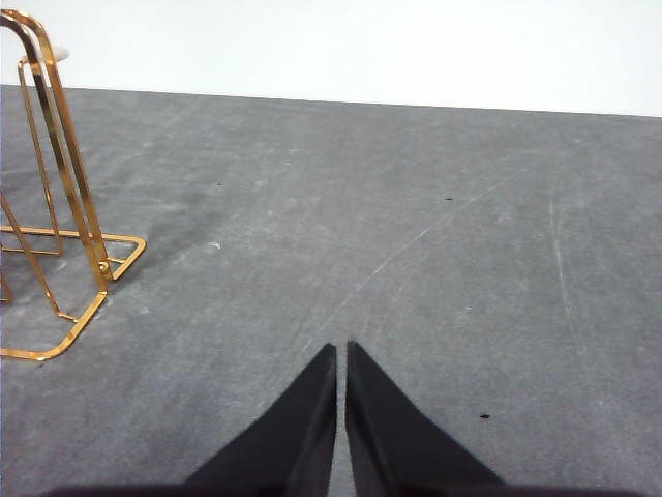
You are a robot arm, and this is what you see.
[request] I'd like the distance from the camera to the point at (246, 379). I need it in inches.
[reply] Roughly 10 in
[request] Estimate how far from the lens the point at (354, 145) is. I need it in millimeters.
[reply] Roughly 546 mm
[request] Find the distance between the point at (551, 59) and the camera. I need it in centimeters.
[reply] Roughly 62 cm
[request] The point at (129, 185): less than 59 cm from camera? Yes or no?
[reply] Yes
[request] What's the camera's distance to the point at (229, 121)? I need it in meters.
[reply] Roughly 0.60 m
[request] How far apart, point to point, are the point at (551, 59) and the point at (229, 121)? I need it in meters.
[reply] Roughly 0.43 m
